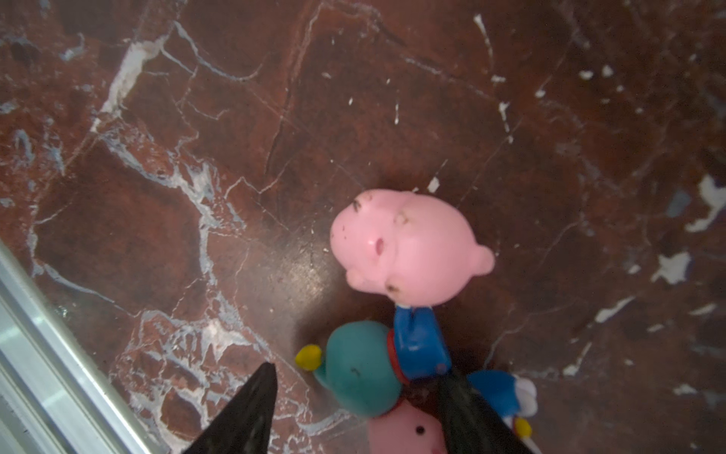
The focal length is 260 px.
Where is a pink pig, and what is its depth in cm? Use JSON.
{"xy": [407, 249], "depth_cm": 6.5}
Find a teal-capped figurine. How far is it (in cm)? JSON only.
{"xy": [354, 369], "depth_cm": 8.3}
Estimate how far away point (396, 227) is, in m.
0.066
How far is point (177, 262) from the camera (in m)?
0.118
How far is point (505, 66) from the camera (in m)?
0.089
